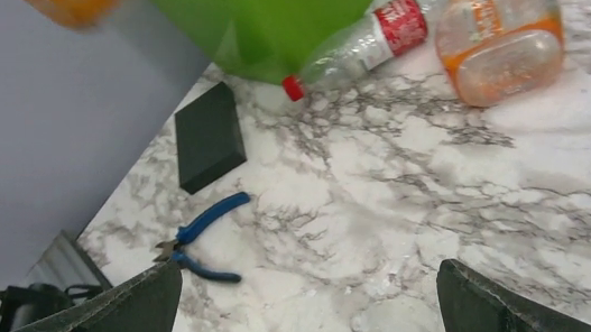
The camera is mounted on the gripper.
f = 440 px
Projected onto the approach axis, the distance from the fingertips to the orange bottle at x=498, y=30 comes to 32.9 cm.
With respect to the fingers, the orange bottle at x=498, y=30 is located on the right.
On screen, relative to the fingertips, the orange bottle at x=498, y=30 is higher.
